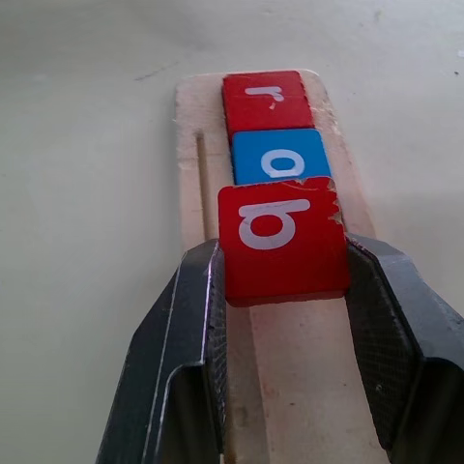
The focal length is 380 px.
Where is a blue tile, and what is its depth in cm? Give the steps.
Pixel: (288, 154)
Endpoints: (232, 159), (324, 150)
Size in the image = sqrt((324 - 232)**2 + (159 - 150)**2) = 92 px
True size ~ 3.2 cm
Depth = focal length * true size / size in the image = 380 * 3.2 / 92 = 13.2 cm
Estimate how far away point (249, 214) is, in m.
0.101
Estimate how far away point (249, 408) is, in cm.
9.7
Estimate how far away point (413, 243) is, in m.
0.130
